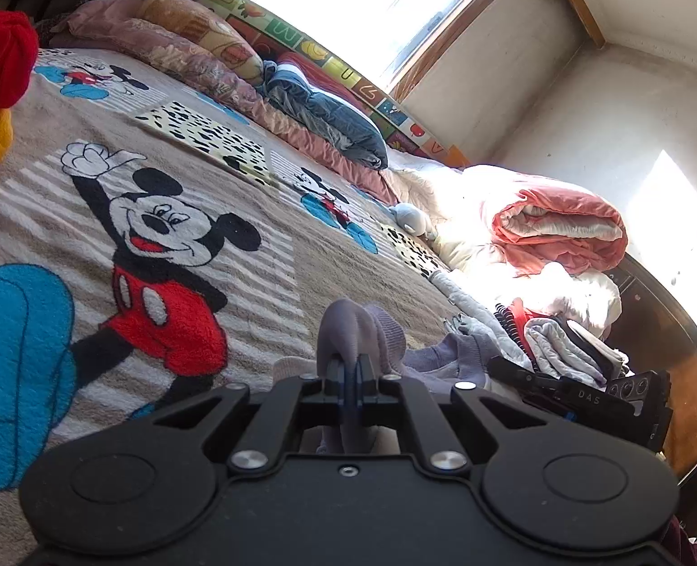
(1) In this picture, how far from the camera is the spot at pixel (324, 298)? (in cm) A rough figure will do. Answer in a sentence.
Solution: The distance from the camera to the spot at pixel (324, 298) comes out to 36 cm.
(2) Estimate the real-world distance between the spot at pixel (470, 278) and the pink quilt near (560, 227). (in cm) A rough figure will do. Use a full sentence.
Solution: The actual distance between the spot at pixel (470, 278) and the pink quilt near (560, 227) is close to 35 cm.
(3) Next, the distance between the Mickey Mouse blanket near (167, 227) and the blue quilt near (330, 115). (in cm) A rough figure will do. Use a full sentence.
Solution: The Mickey Mouse blanket near (167, 227) and the blue quilt near (330, 115) sit about 102 cm from each other.
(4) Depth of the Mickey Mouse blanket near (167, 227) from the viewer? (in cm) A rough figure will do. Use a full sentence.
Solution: From where the picture was taken, the Mickey Mouse blanket near (167, 227) is about 26 cm away.
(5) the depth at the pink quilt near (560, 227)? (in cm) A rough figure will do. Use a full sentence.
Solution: The pink quilt near (560, 227) appears at a camera distance of 92 cm.
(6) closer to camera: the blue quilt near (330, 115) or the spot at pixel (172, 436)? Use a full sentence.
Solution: Looking at the blue quilt near (330, 115) and the spot at pixel (172, 436), what sits nearer the lens is the spot at pixel (172, 436).
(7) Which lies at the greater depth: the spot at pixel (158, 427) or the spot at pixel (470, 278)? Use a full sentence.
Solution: Ranking the spot at pixel (158, 427) and the spot at pixel (470, 278) by depth, the farther comes out as the spot at pixel (470, 278).
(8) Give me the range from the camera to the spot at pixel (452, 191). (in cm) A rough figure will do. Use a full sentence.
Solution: The spot at pixel (452, 191) has a depth from the camera of 129 cm.
